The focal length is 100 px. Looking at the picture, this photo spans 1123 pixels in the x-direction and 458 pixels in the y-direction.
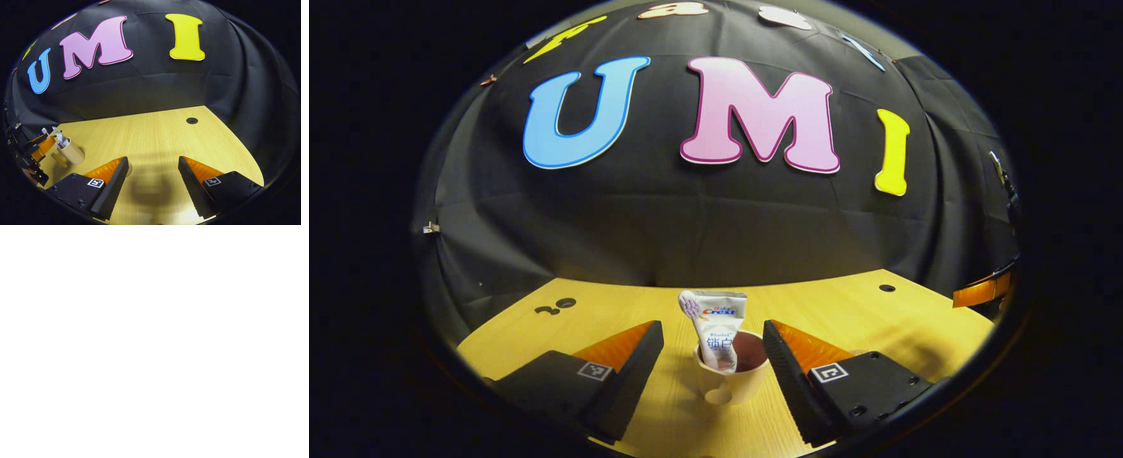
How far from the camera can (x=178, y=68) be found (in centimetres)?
39.7

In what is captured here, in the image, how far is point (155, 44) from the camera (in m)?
0.32

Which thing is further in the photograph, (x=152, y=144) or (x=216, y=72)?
(x=216, y=72)

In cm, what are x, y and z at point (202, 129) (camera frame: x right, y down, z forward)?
(21.0, 7.7, 36.5)

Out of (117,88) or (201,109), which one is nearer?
(117,88)

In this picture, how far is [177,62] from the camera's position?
37.9cm

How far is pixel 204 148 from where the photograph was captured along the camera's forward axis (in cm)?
27.7

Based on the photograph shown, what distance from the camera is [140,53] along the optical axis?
34.6cm

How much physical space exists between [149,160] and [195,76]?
45.1 cm

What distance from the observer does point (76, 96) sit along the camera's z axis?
17.25 inches

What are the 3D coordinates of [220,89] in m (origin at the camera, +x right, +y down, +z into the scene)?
(0.387, -0.151, 0.451)

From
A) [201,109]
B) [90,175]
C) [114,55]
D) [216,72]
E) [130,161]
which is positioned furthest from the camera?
[201,109]

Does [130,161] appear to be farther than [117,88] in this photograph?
No

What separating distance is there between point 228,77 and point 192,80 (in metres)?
0.23

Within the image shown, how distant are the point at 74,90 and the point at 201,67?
2.143 ft

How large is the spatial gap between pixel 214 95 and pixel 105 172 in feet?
1.98

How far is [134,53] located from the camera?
343mm

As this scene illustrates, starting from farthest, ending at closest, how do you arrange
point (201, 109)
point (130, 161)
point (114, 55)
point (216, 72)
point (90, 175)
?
point (201, 109), point (216, 72), point (114, 55), point (130, 161), point (90, 175)

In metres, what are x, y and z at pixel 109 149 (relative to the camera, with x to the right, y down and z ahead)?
(-0.157, 0.161, 0.338)

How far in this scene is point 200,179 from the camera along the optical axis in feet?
0.23

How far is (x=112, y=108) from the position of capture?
52.9 cm

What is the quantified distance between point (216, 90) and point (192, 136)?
13.26 inches

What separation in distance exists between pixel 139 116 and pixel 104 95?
0.23 m
